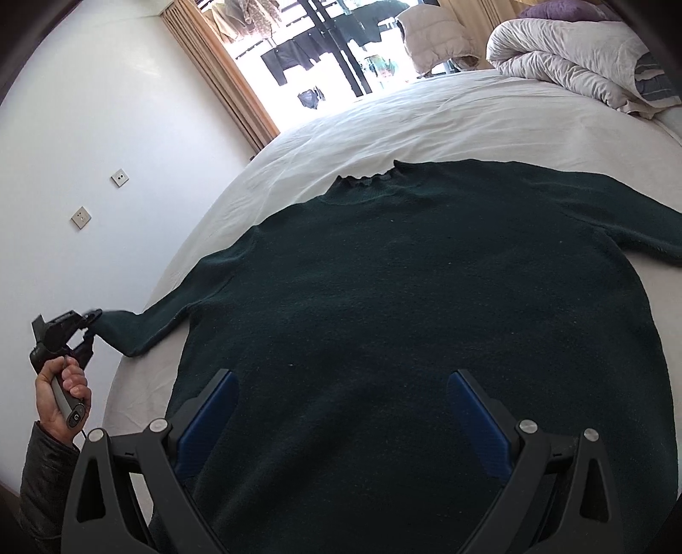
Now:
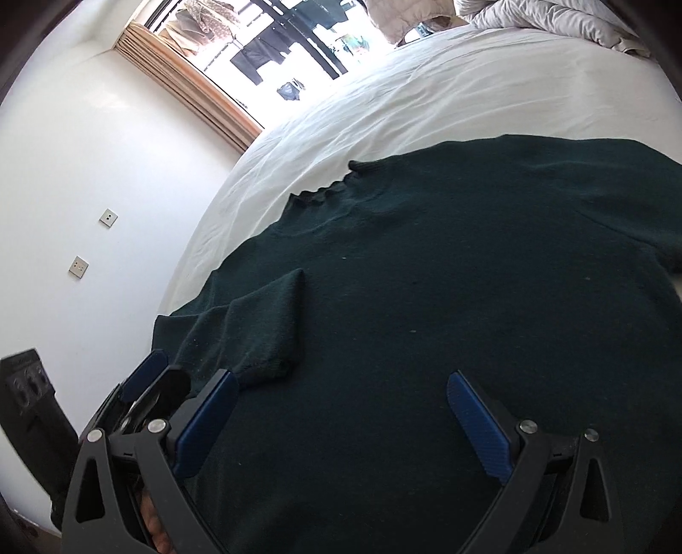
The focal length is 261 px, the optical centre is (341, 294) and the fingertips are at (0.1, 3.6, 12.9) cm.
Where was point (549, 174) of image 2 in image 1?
[542, 189]
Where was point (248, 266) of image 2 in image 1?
[295, 223]
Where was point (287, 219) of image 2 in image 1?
[335, 193]
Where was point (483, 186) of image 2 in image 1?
[496, 188]
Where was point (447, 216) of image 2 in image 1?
[471, 201]
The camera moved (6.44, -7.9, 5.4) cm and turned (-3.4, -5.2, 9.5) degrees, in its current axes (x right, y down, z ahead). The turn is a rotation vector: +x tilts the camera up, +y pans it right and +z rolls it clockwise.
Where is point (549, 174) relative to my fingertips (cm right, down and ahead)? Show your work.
In image 1: (542, 189)
Lens distortion: too large to triangulate
Depth by eye ≈ 12.8 cm
Right of the camera ≈ 15.0 cm
Down from the camera ≈ -8.6 cm
From the fingertips = (right, down, depth) - fingertips = (15.0, -8.6, 12.8) - (0.1, 3.6, 12.9) = (14.9, -12.2, -0.1) cm
Would the fingertips close on that exact spot? no
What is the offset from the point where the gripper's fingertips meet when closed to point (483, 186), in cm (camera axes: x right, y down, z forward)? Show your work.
In image 1: (496, 188)
Lens distortion: too large to triangulate
Depth by eye ≈ 16.0 cm
Right of the camera ≈ 10.4 cm
Down from the camera ≈ -7.9 cm
From the fingertips = (right, down, depth) - fingertips = (10.4, -7.9, 16.0) - (0.1, 3.6, 12.9) = (10.3, -11.5, 3.1) cm
Would the fingertips close on that exact spot? no
